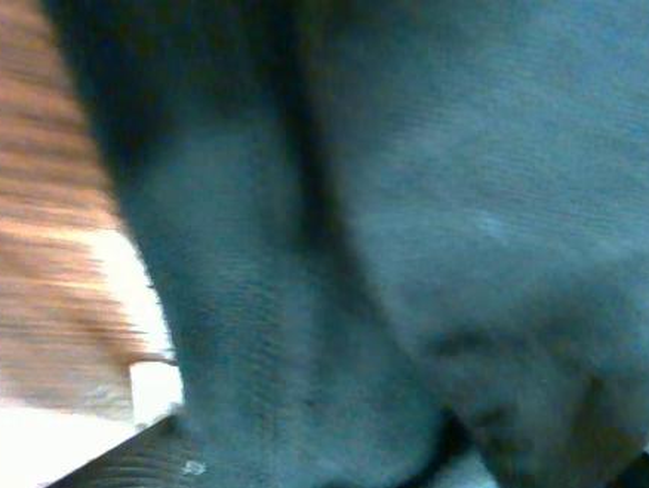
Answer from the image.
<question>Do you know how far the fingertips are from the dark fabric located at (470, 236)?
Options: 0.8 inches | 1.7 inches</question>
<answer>1.7 inches</answer>
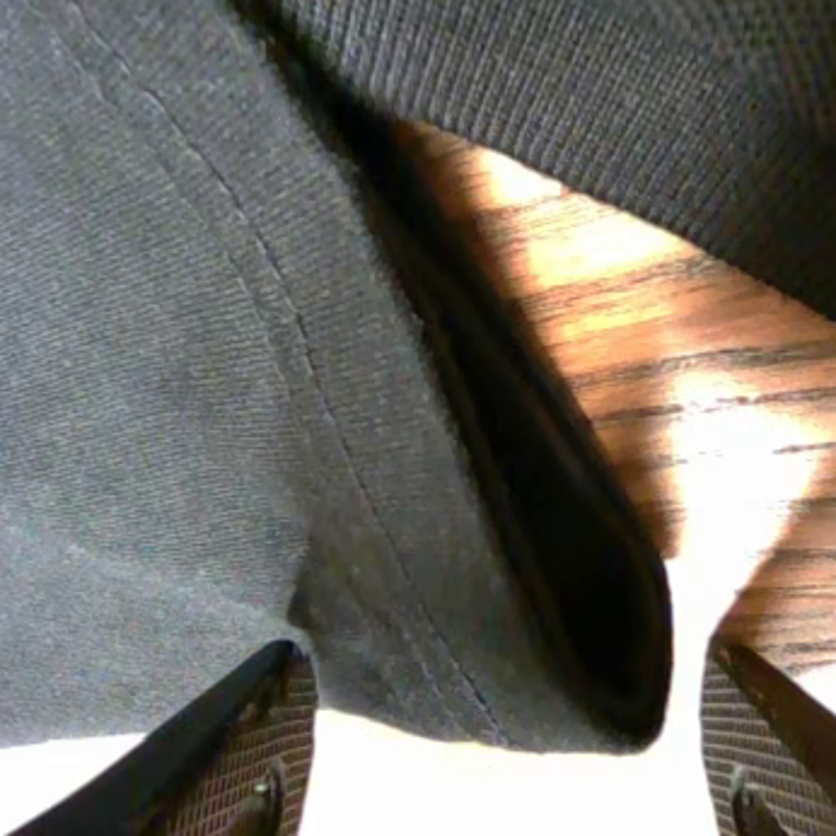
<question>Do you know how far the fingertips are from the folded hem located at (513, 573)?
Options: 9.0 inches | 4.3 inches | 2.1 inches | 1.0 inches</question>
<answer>1.0 inches</answer>
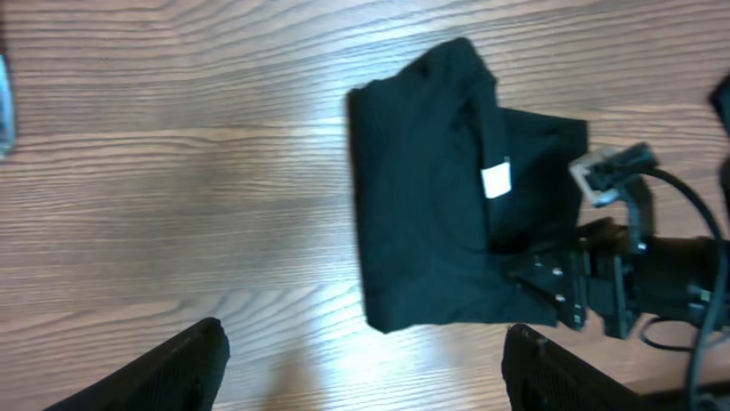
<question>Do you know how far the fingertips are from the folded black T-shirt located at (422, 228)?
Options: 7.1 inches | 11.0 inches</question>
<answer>11.0 inches</answer>
